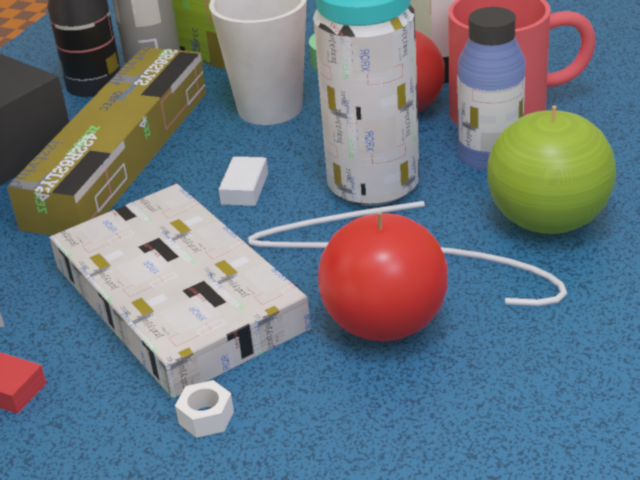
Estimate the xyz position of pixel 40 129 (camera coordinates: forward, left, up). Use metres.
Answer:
(0.829, 0.200, 0.079)

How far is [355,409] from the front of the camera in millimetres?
613

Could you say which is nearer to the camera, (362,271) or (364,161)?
(362,271)

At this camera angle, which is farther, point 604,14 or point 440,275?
point 604,14

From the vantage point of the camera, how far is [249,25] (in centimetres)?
80.1

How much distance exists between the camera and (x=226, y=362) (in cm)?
64.0

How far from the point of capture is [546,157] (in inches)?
26.76

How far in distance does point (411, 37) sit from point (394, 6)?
2.8cm

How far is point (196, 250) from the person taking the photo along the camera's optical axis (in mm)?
696

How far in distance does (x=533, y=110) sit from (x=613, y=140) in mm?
59

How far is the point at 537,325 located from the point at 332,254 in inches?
4.95

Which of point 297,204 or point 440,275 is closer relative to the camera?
point 440,275

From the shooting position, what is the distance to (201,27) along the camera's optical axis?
3.028 ft

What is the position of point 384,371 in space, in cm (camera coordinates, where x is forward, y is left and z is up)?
(63.5, -3.5, -7.2)

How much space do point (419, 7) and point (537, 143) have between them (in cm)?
23.9

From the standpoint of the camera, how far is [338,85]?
0.712 metres

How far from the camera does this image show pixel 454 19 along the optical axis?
79.6 centimetres
